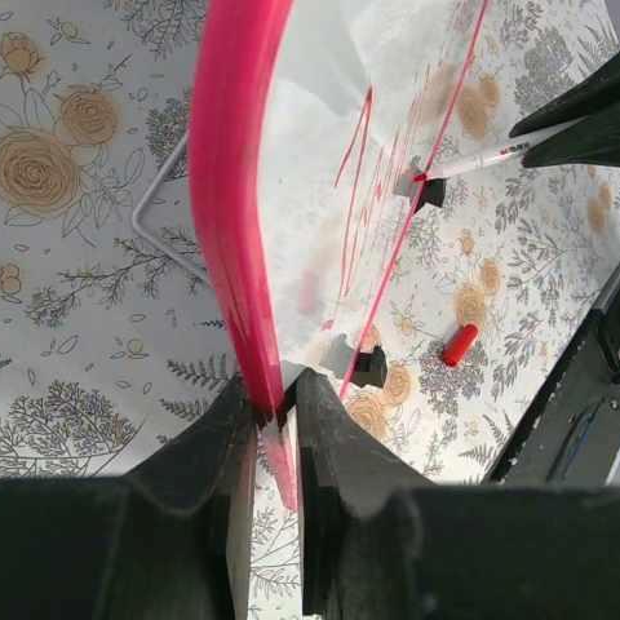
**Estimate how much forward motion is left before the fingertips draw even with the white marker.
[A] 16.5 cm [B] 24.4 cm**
A

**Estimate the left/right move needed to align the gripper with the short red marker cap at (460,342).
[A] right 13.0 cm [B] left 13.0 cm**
A

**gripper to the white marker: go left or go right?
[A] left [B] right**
B

